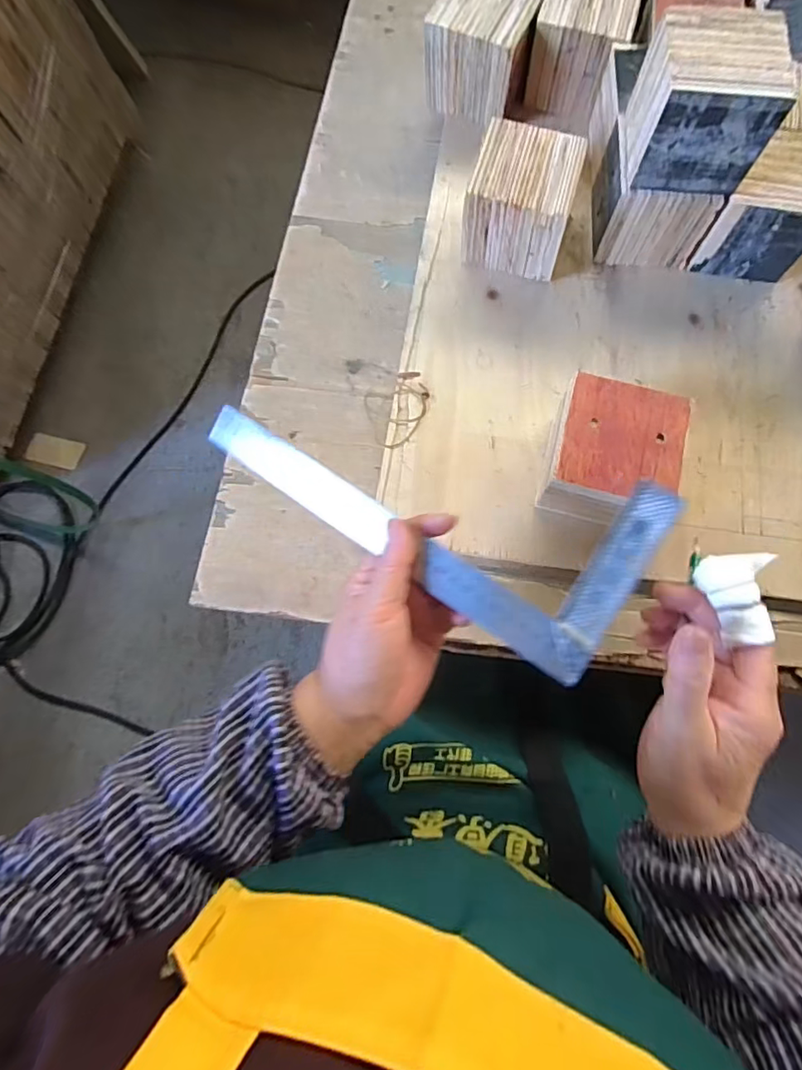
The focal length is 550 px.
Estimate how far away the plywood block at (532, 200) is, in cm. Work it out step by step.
Edges: (538, 126), (498, 272)
True span ≈ 14.4 cm
Span in the image = sqrt((538 - 498)^2 + (272 - 126)^2) = 151 px
Distance from the camera = focal length * true span / span in the image = 550 * 14.4 / 151 = 52.5 cm
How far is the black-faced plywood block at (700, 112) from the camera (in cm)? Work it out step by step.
Edges: (710, 6), (710, 194)
True span ≈ 15.1 cm
Span in the image = 194 - 6 = 188 px
Distance from the camera = focal length * true span / span in the image = 550 * 15.1 / 188 = 44.2 cm
